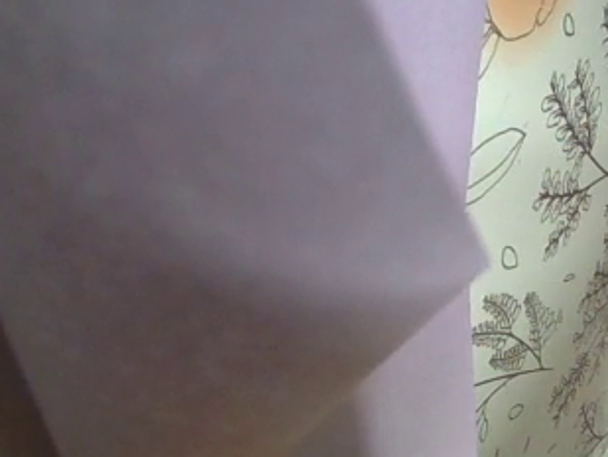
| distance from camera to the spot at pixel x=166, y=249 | 7 centimeters |
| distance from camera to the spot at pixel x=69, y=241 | 6 centimeters |
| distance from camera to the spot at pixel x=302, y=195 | 8 centimeters |
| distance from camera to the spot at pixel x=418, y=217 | 10 centimeters |
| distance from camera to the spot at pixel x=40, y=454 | 6 centimeters |
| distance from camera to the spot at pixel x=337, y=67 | 8 centimeters |
